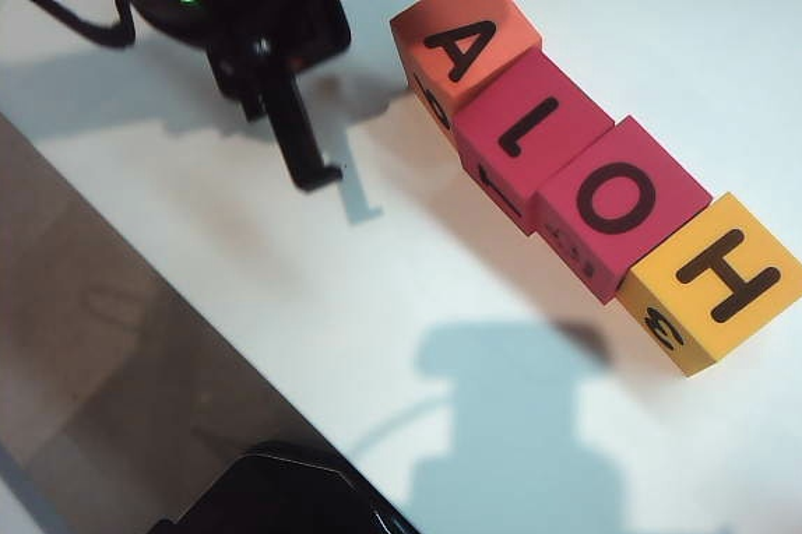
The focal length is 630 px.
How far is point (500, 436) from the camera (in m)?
0.300
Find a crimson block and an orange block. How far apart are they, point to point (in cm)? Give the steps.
Crimson block: pixel (534, 119), depth ≈ 27.0 cm
Orange block: pixel (456, 45), depth ≈ 28.0 cm
Gap in the image plane ≈ 4.9 cm
Depth gap = 28.0 − 27.0 = 1.0 cm
Total distance = √(gap in the image plane² + depth gap²) = √(4.9² + 1.0²) = 5.0 cm
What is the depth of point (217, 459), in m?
1.089
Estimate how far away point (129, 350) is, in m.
1.142
